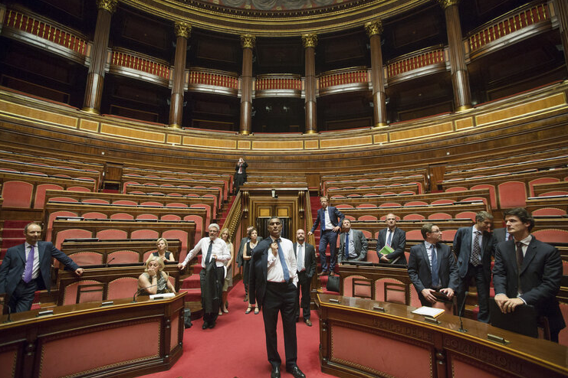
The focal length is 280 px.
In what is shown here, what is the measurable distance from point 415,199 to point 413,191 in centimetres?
62

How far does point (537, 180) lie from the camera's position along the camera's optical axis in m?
3.97

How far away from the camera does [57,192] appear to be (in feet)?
13.5

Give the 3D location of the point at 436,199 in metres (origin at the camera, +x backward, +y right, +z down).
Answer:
(-4.59, 2.48, 0.17)

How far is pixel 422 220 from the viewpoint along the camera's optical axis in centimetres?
376

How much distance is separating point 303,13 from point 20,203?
30.2 feet

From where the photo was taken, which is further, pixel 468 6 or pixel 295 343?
pixel 468 6

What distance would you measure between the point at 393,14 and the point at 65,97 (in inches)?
408

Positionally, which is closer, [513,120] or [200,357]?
[200,357]

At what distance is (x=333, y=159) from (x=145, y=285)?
248 inches

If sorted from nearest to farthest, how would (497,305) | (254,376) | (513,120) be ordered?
(497,305) → (254,376) → (513,120)

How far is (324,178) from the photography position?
7323mm

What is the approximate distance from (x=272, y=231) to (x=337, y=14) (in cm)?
937

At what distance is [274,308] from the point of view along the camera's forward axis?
7.10 ft

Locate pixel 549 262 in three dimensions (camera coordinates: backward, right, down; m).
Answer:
(-1.56, 1.47, 0.40)

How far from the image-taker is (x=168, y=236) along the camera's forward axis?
13.0 feet

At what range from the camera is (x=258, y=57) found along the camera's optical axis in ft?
35.0

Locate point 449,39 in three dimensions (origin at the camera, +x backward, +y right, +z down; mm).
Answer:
(-7603, 4483, -4056)

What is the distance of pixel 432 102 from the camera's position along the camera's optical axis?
31.4 feet

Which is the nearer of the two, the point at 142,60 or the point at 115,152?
the point at 115,152

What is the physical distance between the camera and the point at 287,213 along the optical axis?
16.7ft

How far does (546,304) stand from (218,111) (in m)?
10.6

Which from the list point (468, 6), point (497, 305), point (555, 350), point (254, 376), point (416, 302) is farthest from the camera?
point (468, 6)
